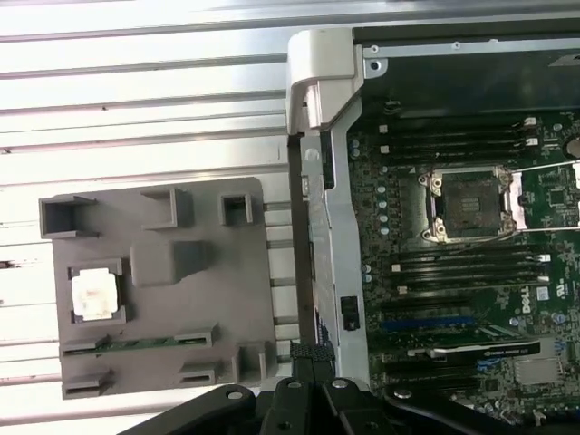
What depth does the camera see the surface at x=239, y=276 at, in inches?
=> 14.4 inches
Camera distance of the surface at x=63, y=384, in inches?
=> 13.3 inches
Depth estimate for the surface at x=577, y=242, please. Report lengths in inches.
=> 14.3 inches
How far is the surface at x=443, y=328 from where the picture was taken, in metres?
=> 0.332 metres
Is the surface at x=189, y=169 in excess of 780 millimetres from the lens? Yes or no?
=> no
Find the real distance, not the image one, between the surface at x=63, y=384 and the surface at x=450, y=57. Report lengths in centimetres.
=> 42.1 centimetres
